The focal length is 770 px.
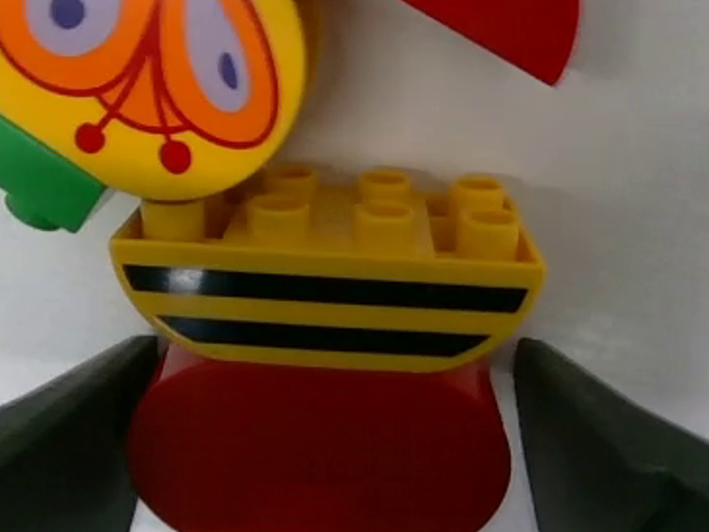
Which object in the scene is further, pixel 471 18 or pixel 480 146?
pixel 480 146

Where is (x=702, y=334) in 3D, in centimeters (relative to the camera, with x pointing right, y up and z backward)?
(6.8, -1.3, -14.7)

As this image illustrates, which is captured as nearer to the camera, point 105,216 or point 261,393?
point 261,393

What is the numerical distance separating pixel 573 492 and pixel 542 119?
62 mm

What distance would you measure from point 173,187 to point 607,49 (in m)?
0.075

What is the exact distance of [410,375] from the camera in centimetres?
11.7

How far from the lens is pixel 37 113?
0.102 metres

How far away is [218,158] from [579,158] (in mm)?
66

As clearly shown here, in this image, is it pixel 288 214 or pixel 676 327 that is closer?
pixel 288 214

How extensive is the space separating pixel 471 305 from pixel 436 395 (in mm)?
16

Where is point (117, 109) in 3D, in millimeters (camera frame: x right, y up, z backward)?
(-32, 21, -102)

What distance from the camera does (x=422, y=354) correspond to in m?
0.115

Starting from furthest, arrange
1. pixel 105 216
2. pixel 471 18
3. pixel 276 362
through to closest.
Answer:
pixel 105 216
pixel 276 362
pixel 471 18

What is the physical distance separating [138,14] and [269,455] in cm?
6.9

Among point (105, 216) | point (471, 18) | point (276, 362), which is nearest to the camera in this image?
point (471, 18)

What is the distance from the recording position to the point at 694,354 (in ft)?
0.488

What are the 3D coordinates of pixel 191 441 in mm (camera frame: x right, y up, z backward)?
(-26, -28, -122)

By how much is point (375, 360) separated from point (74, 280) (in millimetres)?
65

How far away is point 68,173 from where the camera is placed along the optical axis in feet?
0.347

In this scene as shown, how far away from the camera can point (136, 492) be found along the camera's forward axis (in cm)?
12.8

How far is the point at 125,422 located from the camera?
12.9 centimetres

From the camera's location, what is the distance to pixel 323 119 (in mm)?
132

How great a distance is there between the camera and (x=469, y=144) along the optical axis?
5.25 inches
